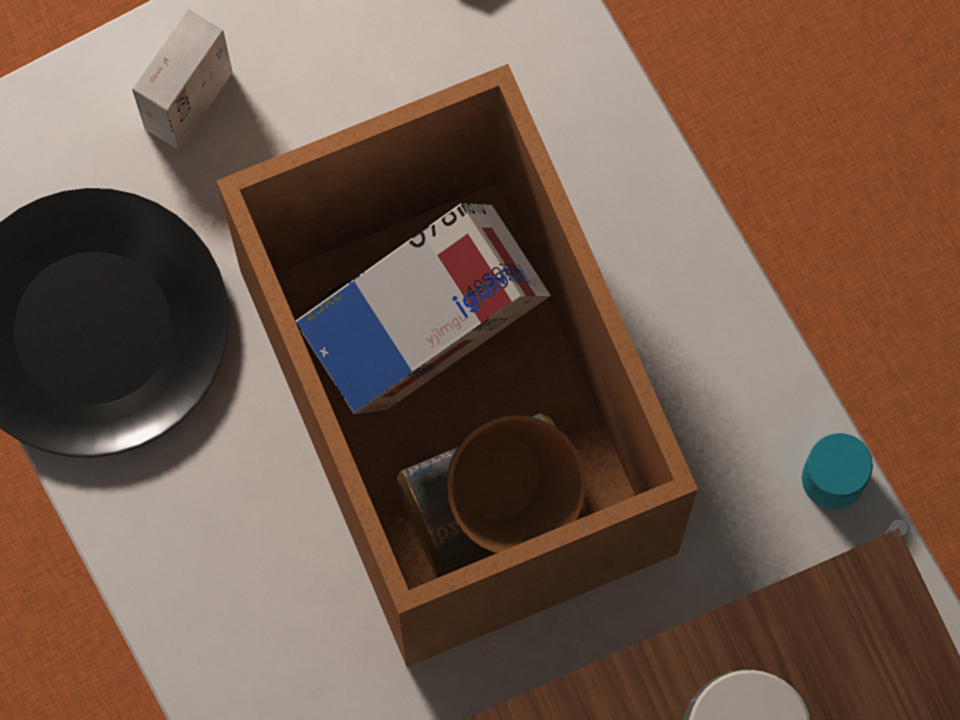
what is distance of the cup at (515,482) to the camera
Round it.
About 2.2m from the camera.
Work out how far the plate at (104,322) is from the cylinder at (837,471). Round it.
roughly 0.5m
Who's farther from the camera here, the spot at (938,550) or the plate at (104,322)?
the spot at (938,550)
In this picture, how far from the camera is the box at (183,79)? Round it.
2.3m, roughly.
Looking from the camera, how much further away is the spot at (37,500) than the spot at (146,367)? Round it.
Roughly 0.9m.
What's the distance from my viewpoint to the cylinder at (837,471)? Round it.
The camera is 2.3m from the cylinder at (837,471).
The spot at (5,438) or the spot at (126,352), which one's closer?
That's the spot at (126,352).
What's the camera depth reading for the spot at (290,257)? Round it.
It's about 2.3m away.
